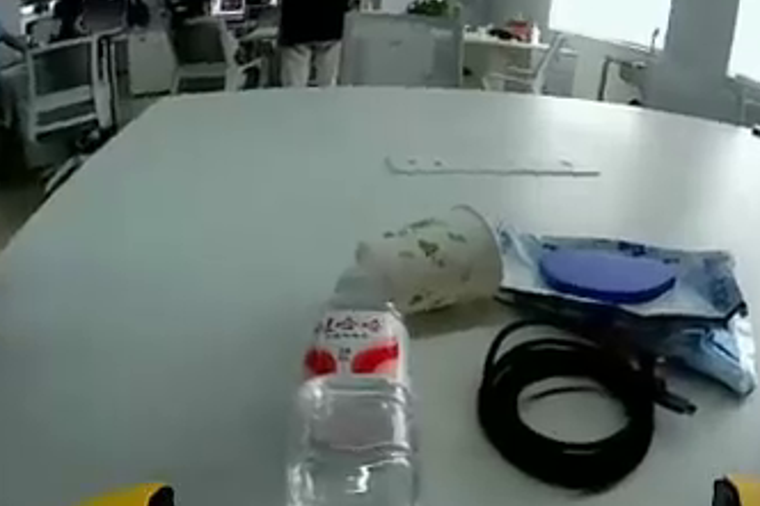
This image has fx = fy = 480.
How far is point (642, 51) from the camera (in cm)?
309.0
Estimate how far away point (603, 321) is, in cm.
31.3
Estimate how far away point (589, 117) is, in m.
1.025
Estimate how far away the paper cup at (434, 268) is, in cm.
31.3
